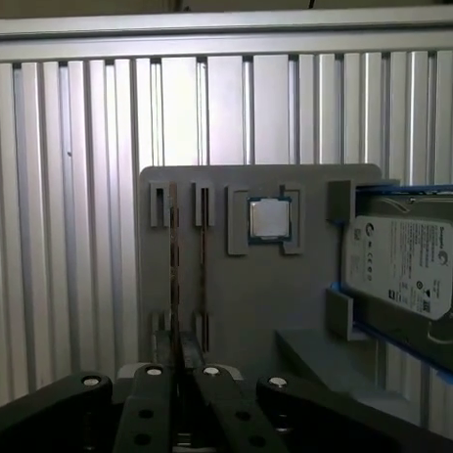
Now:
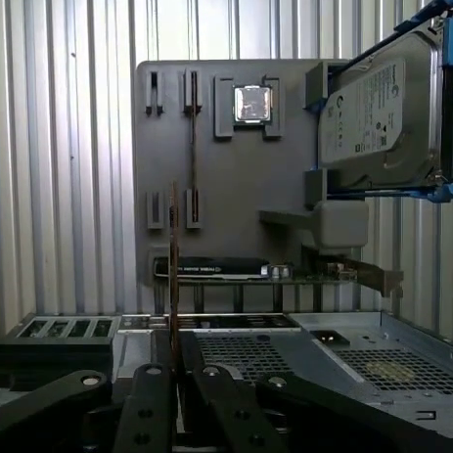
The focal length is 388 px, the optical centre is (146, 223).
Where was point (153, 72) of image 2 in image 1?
[158, 180]
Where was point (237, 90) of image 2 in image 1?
[252, 204]
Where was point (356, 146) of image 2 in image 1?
[390, 291]
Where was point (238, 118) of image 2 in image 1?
[253, 234]
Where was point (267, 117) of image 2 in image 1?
[286, 233]
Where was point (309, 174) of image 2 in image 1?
[331, 295]
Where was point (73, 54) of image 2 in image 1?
[69, 153]
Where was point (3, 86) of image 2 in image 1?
out of view
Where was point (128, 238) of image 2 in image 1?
[131, 357]
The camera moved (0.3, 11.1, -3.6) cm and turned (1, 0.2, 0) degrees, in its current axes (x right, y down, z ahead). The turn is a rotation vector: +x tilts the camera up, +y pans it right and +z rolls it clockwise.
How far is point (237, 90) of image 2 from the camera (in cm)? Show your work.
Match in image 1: (252, 204)
Lens distortion: small
Without the rotation = (252, 204) rotated by (-1, -0.2, 0) degrees = (250, 211)
Shift in y = 211 - 90 = 121 px
Pixels from centre = 211 - 223 = -12 px
Depth = (focal length × move down - pixels from centre × move ahead) / shift = (388 × 11.1 - (-12) × (-3.6)) / 121 = (4306.8 - 43.2) / 121 = 4263.6 / 121 = 35.2 cm
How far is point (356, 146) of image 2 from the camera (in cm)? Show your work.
Match in image 1: (390, 291)
Lens distortion: small
Without the rotation = (390, 291) rotated by (-1, -0.2, 0) degrees = (389, 298)
Shift in y = 298 - 146 = 152 px
Pixels from centre = 298 - 223 = 75 px
Depth = (focal length × move down - pixels from centre × move ahead) / shift = (388 × 11.1 - 75 × (-3.6)) / 152 = (4306.8 - (-270)) / 152 = 4576.8 / 152 = 30.1 cm
